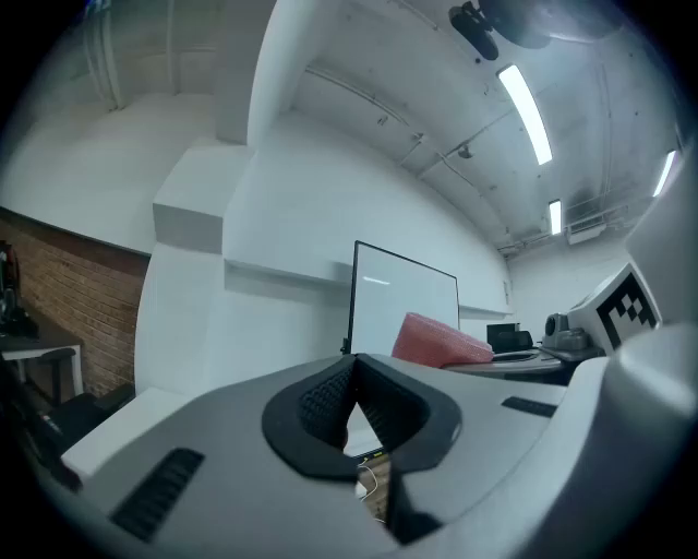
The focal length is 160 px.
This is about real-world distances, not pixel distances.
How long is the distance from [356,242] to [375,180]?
35.85 inches

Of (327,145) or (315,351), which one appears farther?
(327,145)

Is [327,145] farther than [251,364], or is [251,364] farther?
[327,145]

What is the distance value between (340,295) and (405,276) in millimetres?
490

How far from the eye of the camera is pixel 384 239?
4.416ft

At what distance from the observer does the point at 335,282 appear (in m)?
1.072

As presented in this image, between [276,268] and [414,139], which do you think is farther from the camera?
[414,139]

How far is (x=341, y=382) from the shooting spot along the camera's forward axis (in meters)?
0.087

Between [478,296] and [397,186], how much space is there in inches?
77.84

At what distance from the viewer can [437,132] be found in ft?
4.240

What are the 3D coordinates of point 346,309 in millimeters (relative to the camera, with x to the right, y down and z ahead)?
(-28, 247, 1213)

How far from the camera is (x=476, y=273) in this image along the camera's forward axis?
2213 millimetres

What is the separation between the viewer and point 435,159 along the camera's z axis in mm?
1641

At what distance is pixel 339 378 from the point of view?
85mm

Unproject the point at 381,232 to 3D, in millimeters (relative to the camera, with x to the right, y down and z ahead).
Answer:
(262, -375, 1346)

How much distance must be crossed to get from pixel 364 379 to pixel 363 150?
2029 mm

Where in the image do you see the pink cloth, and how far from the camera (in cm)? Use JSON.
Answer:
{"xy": [441, 339], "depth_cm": 13.5}

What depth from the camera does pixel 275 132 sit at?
1.037m
